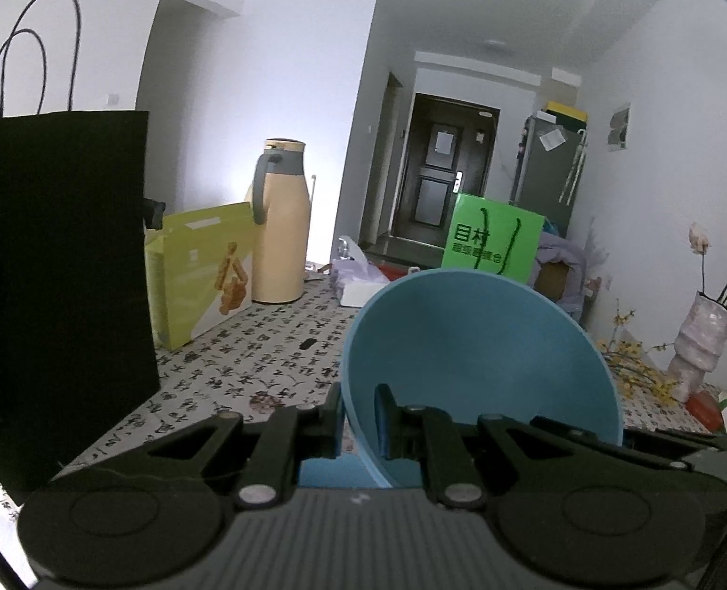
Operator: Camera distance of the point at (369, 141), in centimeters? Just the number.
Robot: 330.1
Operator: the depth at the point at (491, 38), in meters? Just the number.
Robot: 2.934
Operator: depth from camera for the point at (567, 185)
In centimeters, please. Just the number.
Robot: 275.2
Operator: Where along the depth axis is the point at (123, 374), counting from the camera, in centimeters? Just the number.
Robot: 32.1
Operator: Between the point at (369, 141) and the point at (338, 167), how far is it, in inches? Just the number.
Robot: 27.0
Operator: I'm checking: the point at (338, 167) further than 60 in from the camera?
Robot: Yes
